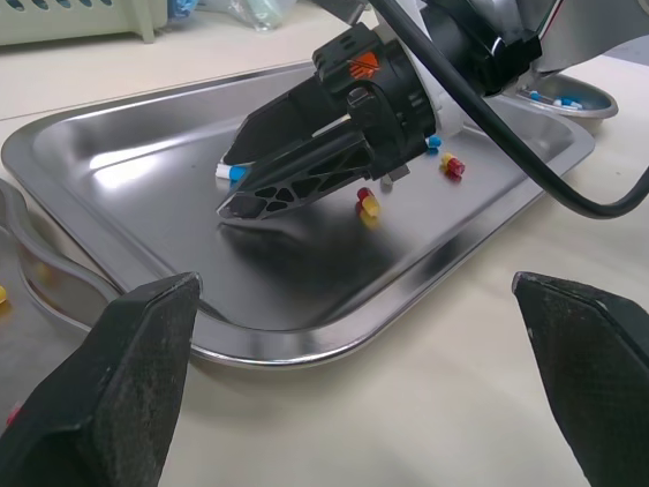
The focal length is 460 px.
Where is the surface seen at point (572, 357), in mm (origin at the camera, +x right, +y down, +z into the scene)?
(45, 21, 81)

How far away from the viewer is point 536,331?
0.094m

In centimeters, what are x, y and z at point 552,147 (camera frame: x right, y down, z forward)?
(15.3, -6.4, 30.2)

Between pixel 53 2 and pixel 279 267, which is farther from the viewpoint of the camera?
pixel 53 2

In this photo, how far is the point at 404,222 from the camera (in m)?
0.230

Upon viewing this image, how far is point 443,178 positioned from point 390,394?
161 millimetres

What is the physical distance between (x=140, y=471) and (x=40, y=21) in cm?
43.1

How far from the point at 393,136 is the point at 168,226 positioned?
108 mm

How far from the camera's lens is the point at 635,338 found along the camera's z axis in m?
0.067

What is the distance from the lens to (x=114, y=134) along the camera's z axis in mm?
250

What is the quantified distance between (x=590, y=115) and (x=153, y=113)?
1.009ft

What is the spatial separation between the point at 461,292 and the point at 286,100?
0.401ft

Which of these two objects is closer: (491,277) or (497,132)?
(497,132)

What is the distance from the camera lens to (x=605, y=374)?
0.071 metres

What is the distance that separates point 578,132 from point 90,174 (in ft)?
0.971

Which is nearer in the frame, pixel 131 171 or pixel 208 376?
pixel 208 376

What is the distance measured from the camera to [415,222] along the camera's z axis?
9.10 inches

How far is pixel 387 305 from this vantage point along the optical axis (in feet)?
0.483

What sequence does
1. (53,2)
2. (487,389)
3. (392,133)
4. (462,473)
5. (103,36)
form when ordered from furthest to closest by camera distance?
(103,36), (53,2), (392,133), (487,389), (462,473)

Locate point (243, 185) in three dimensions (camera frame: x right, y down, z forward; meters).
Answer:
(-0.035, -0.025, 0.198)

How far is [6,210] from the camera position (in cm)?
16.7

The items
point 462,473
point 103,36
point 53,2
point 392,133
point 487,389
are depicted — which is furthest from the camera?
point 103,36

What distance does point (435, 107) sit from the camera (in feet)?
0.590
